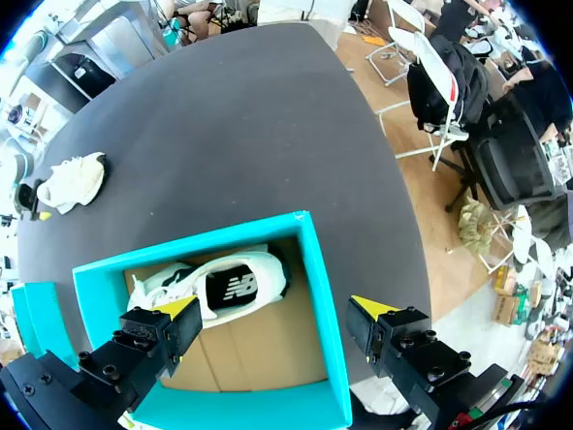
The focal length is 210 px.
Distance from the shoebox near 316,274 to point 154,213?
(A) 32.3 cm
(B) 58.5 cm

A

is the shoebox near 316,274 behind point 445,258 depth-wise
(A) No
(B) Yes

A

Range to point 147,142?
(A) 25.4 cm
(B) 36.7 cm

B

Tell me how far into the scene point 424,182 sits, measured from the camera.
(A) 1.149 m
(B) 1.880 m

A

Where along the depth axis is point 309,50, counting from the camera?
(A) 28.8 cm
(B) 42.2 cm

B

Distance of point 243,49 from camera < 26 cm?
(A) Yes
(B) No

B

